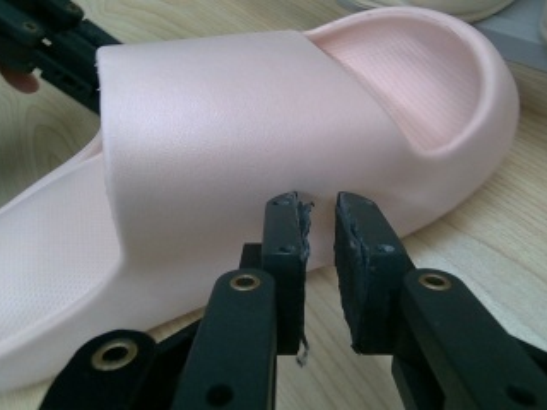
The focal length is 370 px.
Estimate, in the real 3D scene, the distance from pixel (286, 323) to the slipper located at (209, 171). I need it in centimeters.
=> 5.7 cm.
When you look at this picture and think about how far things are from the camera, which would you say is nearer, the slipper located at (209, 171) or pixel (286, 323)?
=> Pixel (286, 323).
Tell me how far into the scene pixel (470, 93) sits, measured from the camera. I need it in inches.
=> 5.0 in.
